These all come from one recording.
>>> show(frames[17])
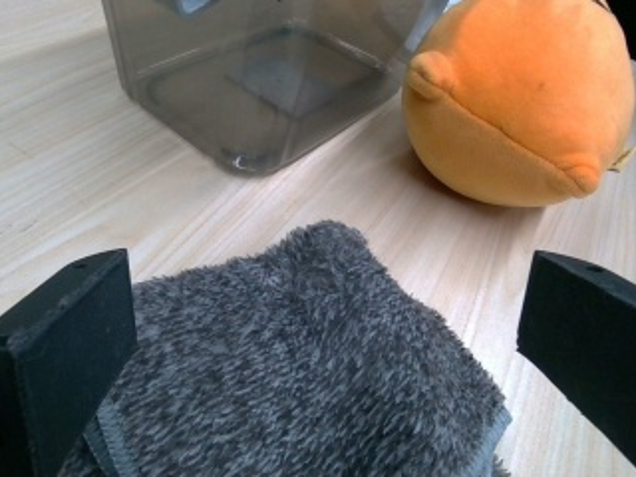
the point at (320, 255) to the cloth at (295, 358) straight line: 47 mm
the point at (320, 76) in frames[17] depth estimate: 223 mm
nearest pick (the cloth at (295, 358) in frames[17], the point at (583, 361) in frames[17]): the point at (583, 361) in frames[17]
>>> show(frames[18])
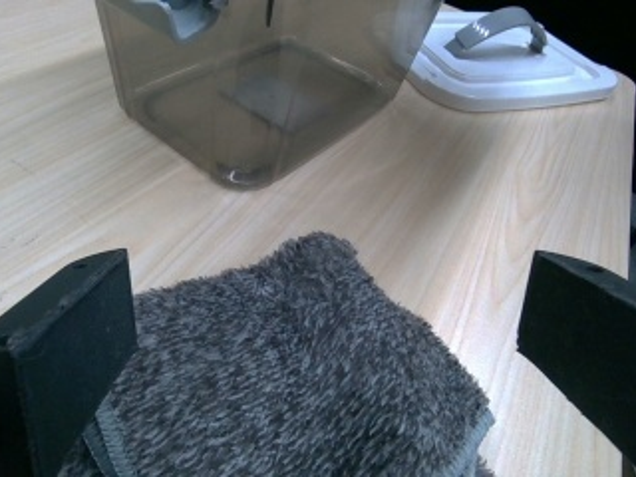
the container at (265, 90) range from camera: 205 mm
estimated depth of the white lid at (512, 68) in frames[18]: 419 mm
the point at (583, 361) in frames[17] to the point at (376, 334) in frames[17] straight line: 75 mm
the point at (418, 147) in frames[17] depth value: 254 mm
